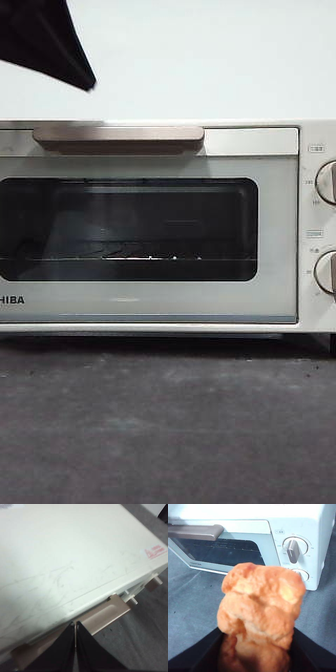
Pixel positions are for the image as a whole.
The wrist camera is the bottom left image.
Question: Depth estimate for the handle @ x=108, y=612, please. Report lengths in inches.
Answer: 7.2

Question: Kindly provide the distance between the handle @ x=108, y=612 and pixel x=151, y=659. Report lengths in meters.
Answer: 0.276

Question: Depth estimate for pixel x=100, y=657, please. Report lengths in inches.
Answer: 2.9

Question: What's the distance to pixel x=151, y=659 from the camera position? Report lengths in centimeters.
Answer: 38.2

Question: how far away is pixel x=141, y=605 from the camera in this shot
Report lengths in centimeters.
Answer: 46.8

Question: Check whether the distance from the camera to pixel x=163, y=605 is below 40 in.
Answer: Yes

